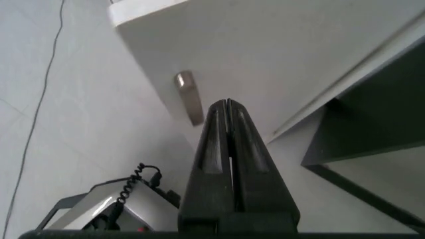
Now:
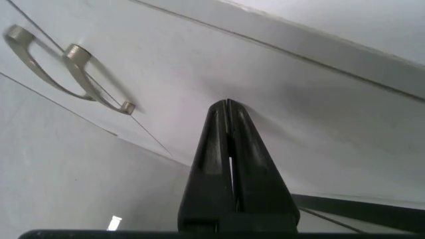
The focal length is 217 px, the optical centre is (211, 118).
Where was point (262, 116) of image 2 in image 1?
out of view
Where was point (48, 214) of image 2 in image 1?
[90, 136]
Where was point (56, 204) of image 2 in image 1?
[97, 129]
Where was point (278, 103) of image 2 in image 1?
out of view
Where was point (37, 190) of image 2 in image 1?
[84, 115]
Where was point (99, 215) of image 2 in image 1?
[131, 145]
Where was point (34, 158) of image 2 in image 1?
[86, 88]
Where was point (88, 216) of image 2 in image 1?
[122, 144]
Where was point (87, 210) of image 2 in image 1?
[122, 139]
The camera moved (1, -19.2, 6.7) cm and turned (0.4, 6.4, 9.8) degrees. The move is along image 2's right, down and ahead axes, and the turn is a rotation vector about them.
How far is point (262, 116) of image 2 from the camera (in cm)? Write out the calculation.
Match in image 1: out of view, so can't triangulate
Depth by eye ≈ 22.6 cm
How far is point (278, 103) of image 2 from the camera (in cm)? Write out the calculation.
Match in image 1: out of view, so can't triangulate
Depth by eye ≈ 19.3 cm
